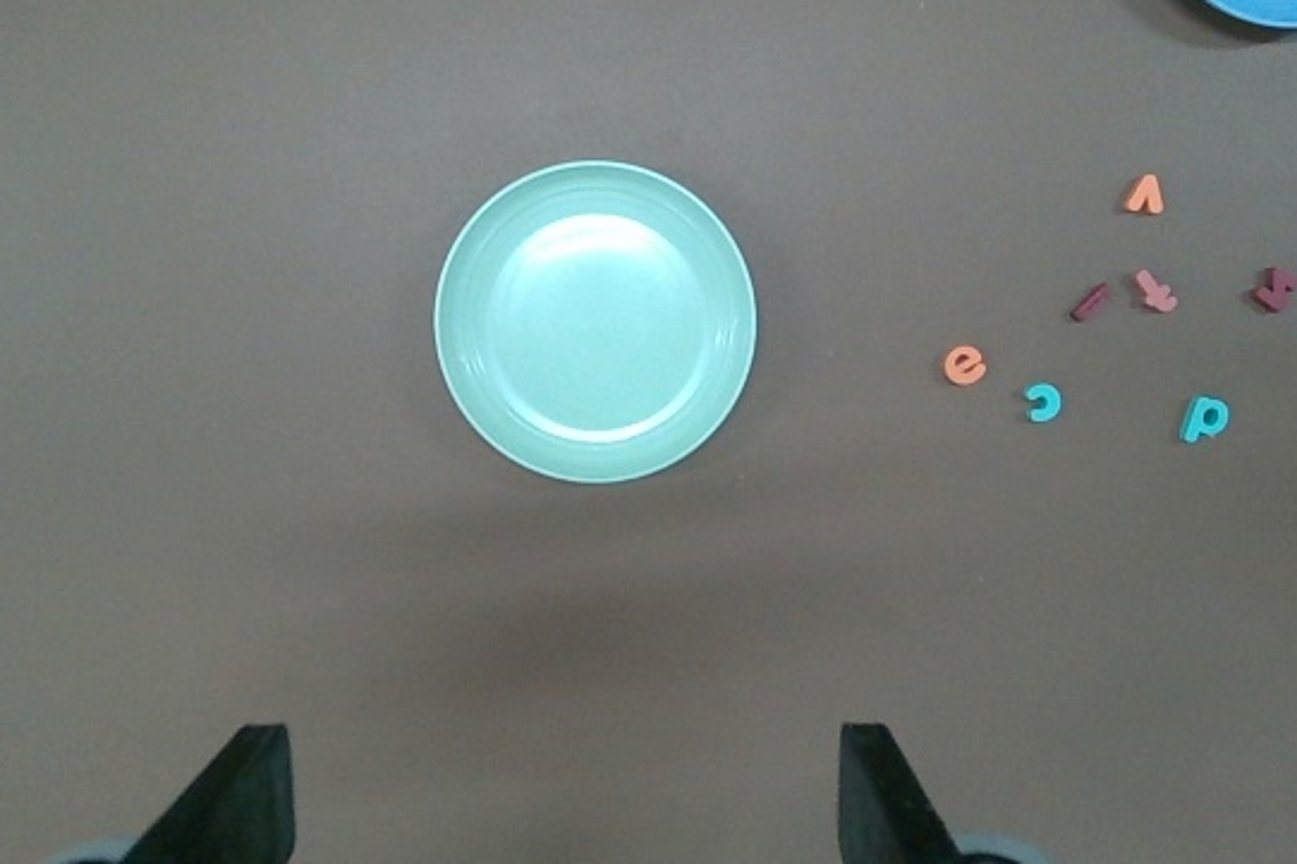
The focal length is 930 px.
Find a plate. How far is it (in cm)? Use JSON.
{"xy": [597, 312], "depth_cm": 58.9}
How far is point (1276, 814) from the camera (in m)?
0.65
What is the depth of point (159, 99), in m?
0.57
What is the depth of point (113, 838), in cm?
62.7
